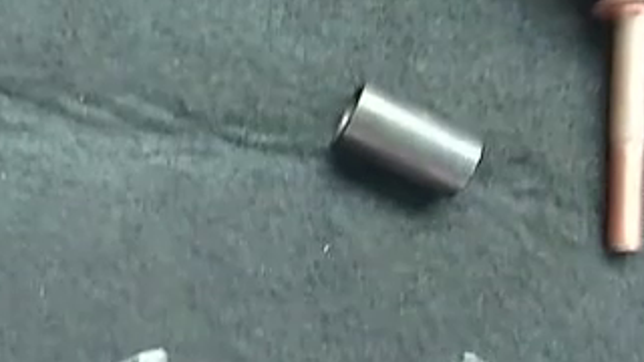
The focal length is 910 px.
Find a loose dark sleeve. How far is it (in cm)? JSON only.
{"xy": [407, 137], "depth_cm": 22.1}
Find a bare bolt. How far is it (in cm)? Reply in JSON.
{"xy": [628, 101], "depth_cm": 24.0}
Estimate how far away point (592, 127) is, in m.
0.24
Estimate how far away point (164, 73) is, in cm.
22.8
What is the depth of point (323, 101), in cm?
23.4
